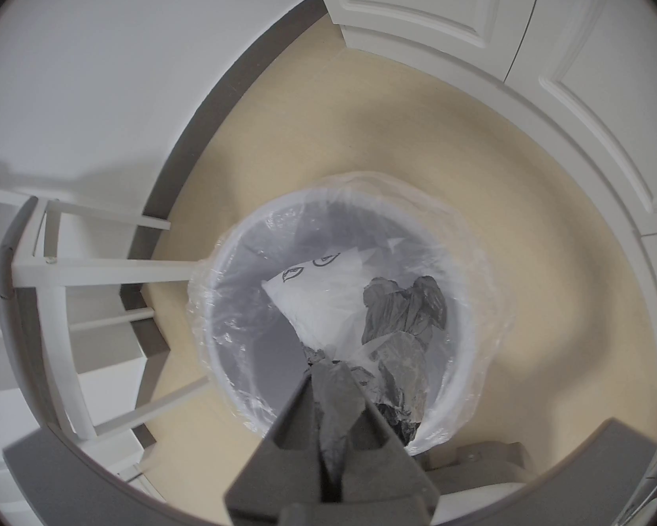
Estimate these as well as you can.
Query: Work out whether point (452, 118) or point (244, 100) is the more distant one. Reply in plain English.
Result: Point (244, 100) is deeper.
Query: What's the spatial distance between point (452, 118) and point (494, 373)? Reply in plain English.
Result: The distance is about 50.2 centimetres.
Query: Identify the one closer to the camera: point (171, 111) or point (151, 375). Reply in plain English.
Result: Point (171, 111).
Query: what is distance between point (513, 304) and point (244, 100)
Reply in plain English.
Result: That's roughly 83.3 centimetres.
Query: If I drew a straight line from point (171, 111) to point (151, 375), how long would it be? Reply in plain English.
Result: Straight line: 85.6 centimetres.
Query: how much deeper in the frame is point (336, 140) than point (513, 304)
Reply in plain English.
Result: Roughly 10.8 centimetres.
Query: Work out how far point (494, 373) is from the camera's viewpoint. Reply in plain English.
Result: Depth: 29.0 centimetres.
